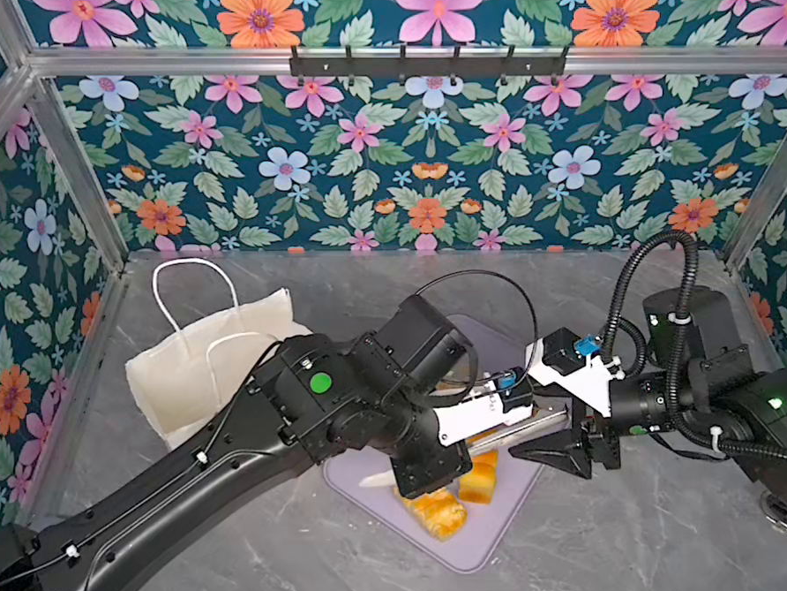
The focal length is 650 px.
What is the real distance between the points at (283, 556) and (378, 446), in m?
0.436
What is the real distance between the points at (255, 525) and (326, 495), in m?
0.108
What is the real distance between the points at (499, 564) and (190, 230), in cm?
81.1
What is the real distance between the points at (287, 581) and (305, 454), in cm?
49.5
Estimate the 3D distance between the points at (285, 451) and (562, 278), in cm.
88.5
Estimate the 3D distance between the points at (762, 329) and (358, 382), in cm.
100.7
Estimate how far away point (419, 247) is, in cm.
126.7
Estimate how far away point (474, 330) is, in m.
1.112
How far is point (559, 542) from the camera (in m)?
0.891
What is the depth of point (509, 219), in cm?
120.9
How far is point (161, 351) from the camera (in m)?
0.773
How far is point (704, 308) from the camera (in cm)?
53.3
